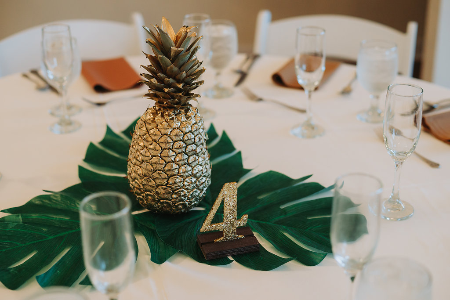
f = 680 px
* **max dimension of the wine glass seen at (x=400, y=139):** 0.201 m.
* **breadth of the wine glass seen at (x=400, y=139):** 0.050 m.
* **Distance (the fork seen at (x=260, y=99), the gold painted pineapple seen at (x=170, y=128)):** 0.500 m.
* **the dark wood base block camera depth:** 0.946 m.
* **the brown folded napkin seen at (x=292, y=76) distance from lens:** 1.536 m.
